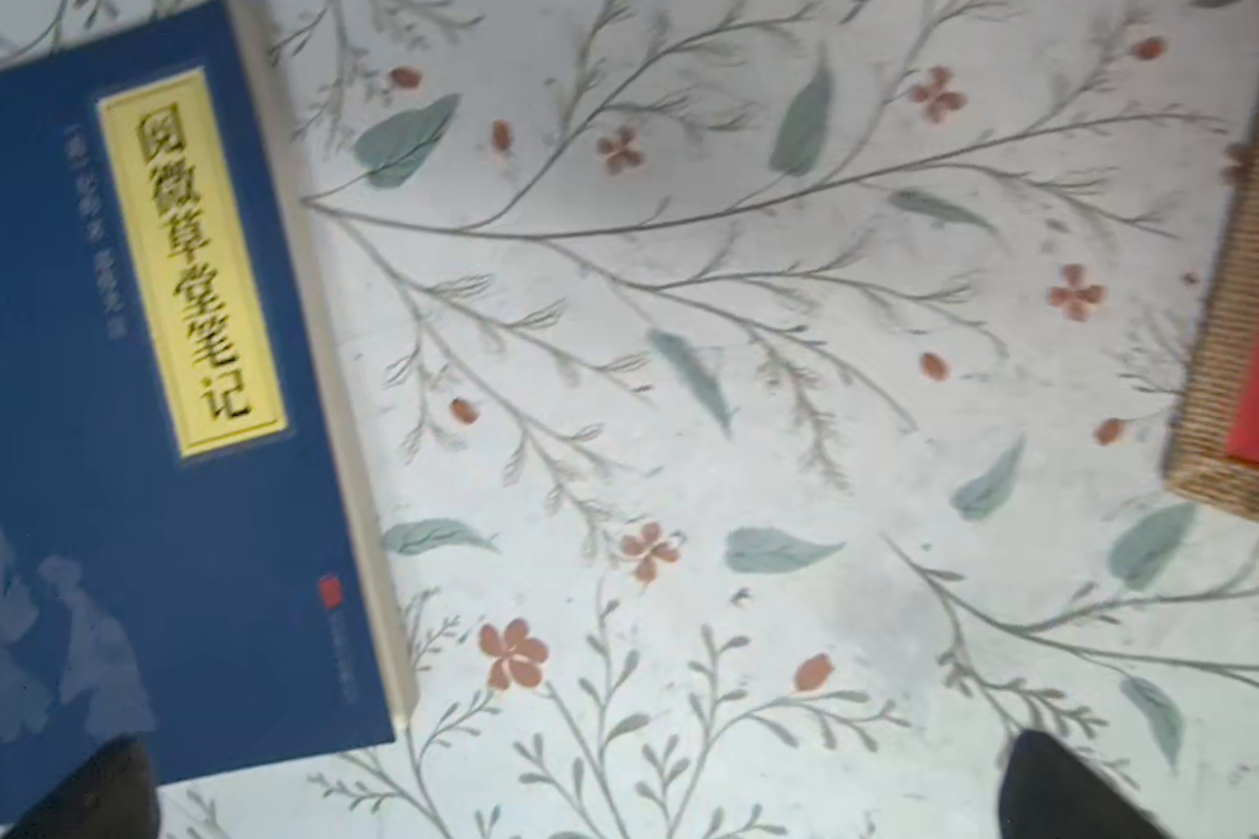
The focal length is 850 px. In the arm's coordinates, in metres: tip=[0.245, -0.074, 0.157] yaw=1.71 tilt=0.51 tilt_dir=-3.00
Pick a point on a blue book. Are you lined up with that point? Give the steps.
Blue book: at (60, 223)
Going straight down, the gripper lands at: (573, 512)
Gap right in the image ≈ -0.137 m
Gap up in the image ≈ 0.074 m
Image right, in the arm's axes = (cos(yaw), sin(yaw)) = (cos(1.71), sin(1.71)) = (-0.139, 0.990)
Image up, in the arm's axes = (-sin(yaw), cos(yaw)) = (-0.990, -0.139)
Move = gap right × image right + gap up × image up = -0.137 × (-0.139, 0.990) + 0.074 × (-0.990, -0.139) = (-0.054, -0.146) m
Goal = tip + move = (0.245, -0.074) + (-0.054, -0.146) = (0.191, -0.220) m
Distance to move = √((-0.054)² + (-0.146)²) = 0.156 m
Lined up (within 0.02 m)? 0.156 ≥ 0.02, so no
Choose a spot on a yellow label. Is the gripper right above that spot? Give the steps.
Yellow label: at (204, 313)
Going straight down, the gripper lands at: (573, 512)
Gap right in the image ≈ -0.097 m
Gap up in the image ≈ 0.051 m
Image right, in the arm's axes = (cos(yaw), sin(yaw)) = (cos(1.71), sin(1.71)) = (-0.139, 0.990)
Image up, in the arm's axes = (-sin(yaw), cos(yaw)) = (-0.990, -0.139)
Move = gap right × image right + gap up × image up = -0.097 × (-0.139, 0.990) + 0.051 × (-0.990, -0.139) = (-0.037, -0.103) m
Goal = tip + move = (0.245, -0.074) + (-0.037, -0.103) = (0.208, -0.177) m
Distance to move = √((-0.037)² + (-0.103)²) = 0.109 m
Lined up (within 0.02 m)? 0.109 ≥ 0.02, so no
